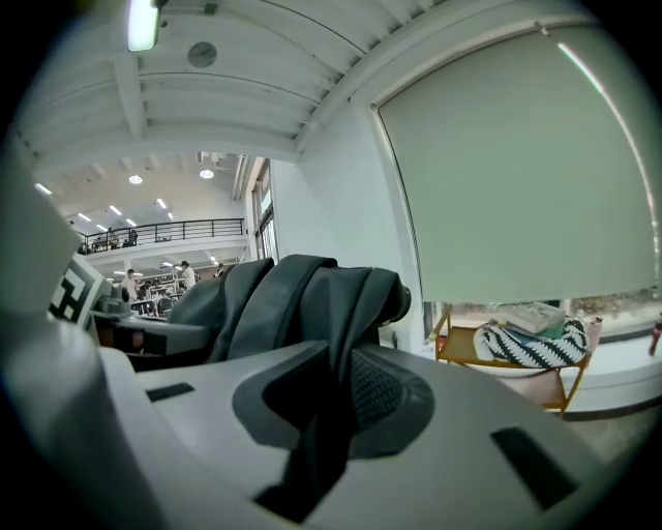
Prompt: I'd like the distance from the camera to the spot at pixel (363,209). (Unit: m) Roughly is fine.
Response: 1.19 metres.

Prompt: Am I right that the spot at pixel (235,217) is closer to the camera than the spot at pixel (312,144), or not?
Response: Nope.

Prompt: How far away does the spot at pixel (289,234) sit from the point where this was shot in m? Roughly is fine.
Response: 2.38 metres.

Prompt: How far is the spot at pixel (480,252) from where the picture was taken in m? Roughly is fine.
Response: 0.75 metres.

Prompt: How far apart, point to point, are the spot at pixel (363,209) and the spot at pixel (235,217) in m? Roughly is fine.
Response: 6.40 metres.

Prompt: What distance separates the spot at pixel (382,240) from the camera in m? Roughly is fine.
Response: 1.10 metres.

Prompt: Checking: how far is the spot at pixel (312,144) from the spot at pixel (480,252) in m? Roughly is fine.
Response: 1.98 metres.

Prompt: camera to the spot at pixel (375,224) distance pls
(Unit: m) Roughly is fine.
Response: 1.12 metres.

